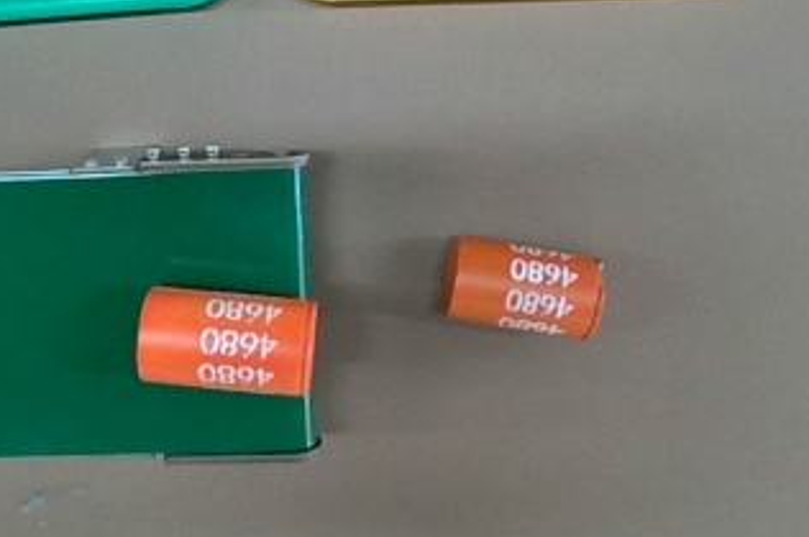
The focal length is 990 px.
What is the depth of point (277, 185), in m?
0.481
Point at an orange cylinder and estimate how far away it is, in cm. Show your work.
Location: (226, 341)
Endpoints: (140, 333), (313, 349)
Size in pixels = √((313 - 140)² + (349 - 333)²) = 174 px
Actual size ≈ 8.3 cm
Distance = focal length · actual size / size in pixels = 990 · 8.3 / 174 = 47.2 cm
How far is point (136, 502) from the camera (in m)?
0.609
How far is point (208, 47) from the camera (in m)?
0.526
